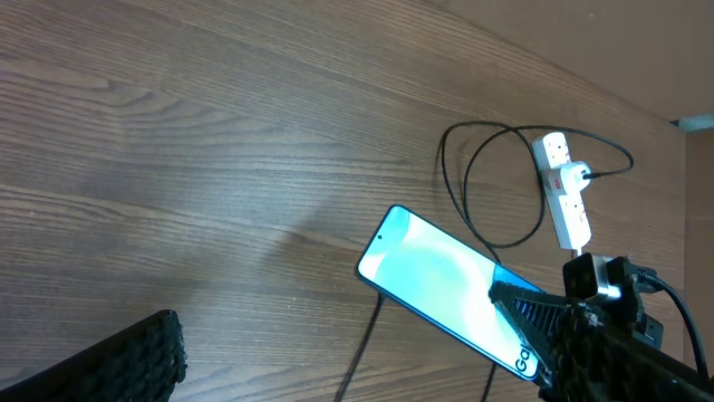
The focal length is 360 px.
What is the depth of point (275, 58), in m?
0.449
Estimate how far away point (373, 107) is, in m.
0.504
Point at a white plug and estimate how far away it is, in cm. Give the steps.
Location: (563, 172)
Edge pixels: (554, 133), (585, 244)
Apparent span = sqrt((585 - 554)^2 + (244 - 133)^2) = 115 px
True span: about 20.4 cm
Distance = focal length * true span / apparent span = 360 * 20.4 / 115 = 63.9 cm
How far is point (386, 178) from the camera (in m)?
0.505
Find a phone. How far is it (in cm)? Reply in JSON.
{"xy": [422, 268], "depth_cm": 28.9}
